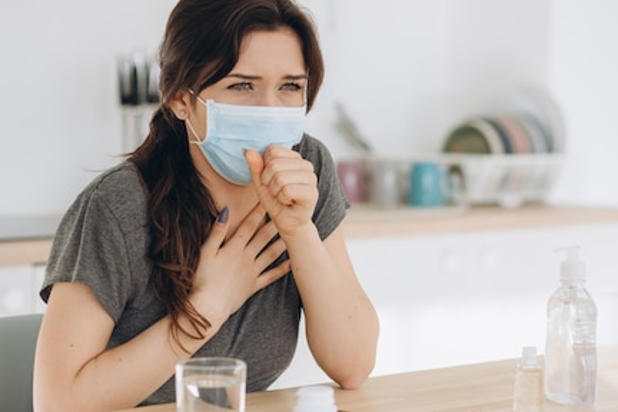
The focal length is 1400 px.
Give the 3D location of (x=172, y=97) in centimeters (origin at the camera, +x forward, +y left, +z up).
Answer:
(200, 20, 15)

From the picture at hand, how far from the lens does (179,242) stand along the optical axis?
1925 millimetres

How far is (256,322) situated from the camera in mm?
2037

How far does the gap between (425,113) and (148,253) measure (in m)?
2.52

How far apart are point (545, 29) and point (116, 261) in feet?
8.08

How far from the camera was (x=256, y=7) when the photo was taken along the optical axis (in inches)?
77.5

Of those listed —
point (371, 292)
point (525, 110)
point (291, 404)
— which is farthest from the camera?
point (525, 110)

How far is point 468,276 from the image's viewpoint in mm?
3689

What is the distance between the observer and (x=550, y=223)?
3.83 m

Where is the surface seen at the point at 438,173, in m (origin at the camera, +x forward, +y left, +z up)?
(3.88, -0.36, 0.09)

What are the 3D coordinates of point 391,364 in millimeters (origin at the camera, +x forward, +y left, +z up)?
(3502, -206, -397)

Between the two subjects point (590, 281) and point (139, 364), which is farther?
point (590, 281)

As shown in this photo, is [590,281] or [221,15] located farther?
[590,281]

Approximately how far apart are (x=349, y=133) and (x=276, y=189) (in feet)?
7.27

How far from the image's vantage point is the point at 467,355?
3683 millimetres

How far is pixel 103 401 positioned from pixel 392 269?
178 centimetres

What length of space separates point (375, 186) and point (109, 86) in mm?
832

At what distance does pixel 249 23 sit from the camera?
1.96 meters

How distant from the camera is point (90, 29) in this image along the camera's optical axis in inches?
144

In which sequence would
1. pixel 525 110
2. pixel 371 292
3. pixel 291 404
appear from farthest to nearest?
pixel 525 110 → pixel 371 292 → pixel 291 404

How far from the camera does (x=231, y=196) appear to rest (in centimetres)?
204

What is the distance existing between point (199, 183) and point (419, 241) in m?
1.62

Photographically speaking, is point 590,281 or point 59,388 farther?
point 590,281
